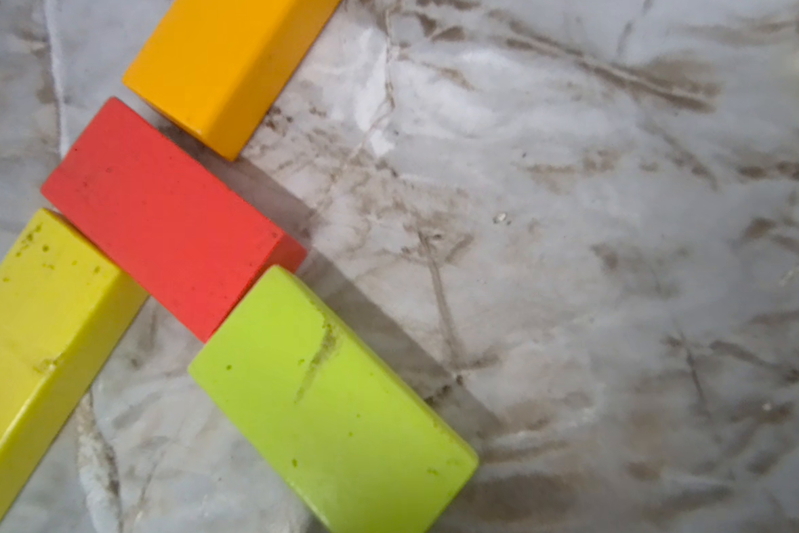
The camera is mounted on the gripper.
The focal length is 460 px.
length of the green block at (344,430) = 0.06 meters
the green block at (344,430) observed depth = 0.09 meters
the red block at (150,207) real width = 0.03 meters
the green block at (344,430) grasp width = 0.03 meters
line length the green block at (344,430) to the red block at (150,207) = 0.07 meters
